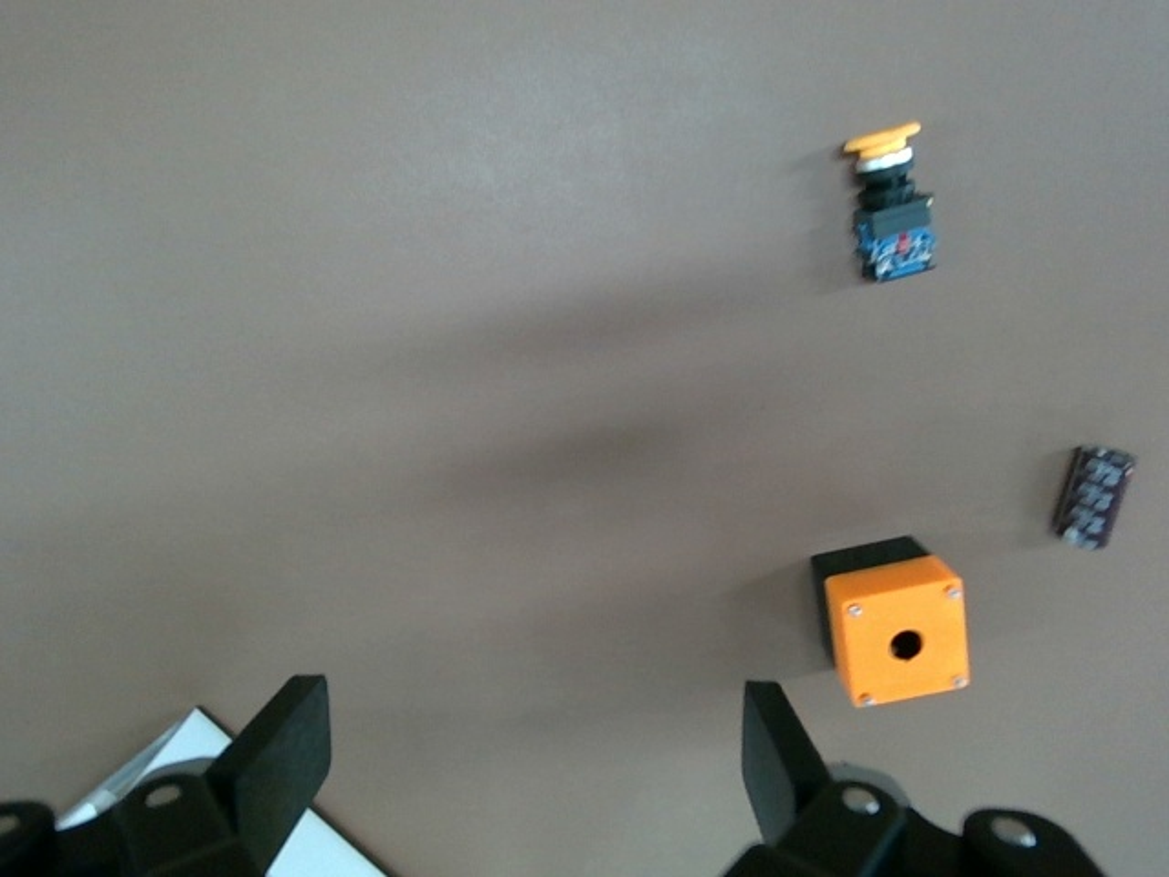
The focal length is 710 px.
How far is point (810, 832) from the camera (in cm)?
9.9
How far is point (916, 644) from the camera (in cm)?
43.8
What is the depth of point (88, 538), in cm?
47.0
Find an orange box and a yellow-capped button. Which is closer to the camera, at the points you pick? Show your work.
Orange box: at (895, 631), depth ≈ 42.7 cm
Yellow-capped button: at (890, 203), depth ≈ 38.7 cm
Compare the depths: 38.7 < 42.7
Answer: yellow-capped button
